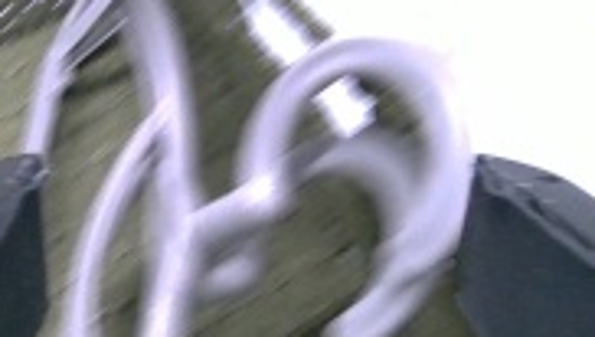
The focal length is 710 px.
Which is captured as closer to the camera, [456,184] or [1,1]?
[456,184]

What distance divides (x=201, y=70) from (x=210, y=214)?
163mm

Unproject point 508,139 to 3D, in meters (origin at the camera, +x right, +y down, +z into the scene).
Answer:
(0.085, -0.012, 0.311)

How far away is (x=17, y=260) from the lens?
8.6 cm

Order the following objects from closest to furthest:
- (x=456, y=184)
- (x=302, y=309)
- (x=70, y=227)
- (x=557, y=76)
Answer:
(x=456, y=184), (x=302, y=309), (x=70, y=227), (x=557, y=76)

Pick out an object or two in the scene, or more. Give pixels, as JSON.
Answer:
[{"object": "pale hangers", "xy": [207, 227]}]

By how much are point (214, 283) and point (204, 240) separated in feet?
0.046

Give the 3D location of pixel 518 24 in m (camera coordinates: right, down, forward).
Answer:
(0.100, -0.067, 0.349)

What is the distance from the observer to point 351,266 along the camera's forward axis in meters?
0.275

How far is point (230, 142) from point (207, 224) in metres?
0.128

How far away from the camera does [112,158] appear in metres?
0.312

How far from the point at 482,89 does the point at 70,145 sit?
186 mm

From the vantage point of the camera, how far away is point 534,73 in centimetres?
33.1

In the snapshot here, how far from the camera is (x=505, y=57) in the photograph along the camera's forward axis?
0.337 meters

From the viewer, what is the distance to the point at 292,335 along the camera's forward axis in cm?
26.1

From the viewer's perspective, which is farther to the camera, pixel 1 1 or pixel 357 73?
pixel 1 1

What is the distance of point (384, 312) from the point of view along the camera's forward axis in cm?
16.9

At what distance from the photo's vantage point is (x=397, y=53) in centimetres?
17.5
